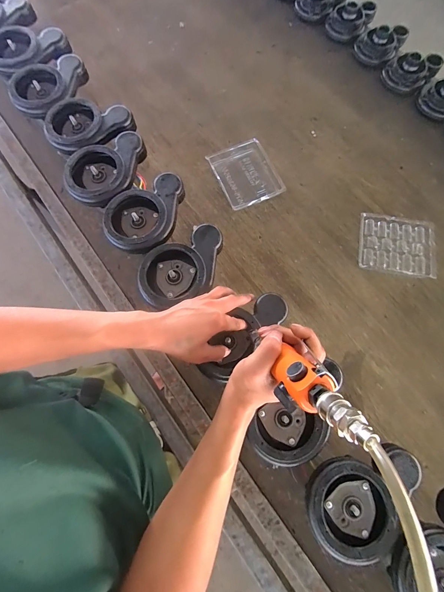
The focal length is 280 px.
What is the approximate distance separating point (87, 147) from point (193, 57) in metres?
0.580

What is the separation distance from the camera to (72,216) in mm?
708

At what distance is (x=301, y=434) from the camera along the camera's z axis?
40.5 centimetres

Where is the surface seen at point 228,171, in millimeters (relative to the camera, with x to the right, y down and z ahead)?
(19, -336, 745)

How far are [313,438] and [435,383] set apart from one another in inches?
14.79

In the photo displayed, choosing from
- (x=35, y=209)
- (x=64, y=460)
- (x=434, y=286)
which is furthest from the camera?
(x=35, y=209)

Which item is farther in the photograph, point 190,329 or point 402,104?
point 402,104

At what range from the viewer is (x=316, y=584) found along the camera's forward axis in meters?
0.509

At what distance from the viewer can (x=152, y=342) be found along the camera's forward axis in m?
0.350

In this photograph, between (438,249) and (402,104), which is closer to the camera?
(438,249)

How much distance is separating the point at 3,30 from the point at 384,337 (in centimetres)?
109.6

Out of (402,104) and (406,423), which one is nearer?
(406,423)

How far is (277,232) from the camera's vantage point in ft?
2.256

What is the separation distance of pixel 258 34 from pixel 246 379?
1.105 meters

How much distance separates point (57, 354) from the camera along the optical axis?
0.325m

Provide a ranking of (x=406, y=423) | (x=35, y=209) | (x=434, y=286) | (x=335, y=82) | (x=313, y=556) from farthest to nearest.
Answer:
(x=335, y=82) → (x=35, y=209) → (x=434, y=286) → (x=406, y=423) → (x=313, y=556)

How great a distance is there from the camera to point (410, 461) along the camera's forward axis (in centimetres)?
39.2

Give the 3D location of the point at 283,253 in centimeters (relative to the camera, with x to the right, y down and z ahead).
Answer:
(15.0, -10.5, 67.3)

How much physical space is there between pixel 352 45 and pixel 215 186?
0.681m

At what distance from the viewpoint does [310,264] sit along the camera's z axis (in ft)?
2.185

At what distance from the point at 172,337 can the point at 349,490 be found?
1.067ft

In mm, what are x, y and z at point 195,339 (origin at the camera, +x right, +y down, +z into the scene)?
(-34, 56, 364)

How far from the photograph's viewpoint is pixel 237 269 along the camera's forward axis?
0.668 metres
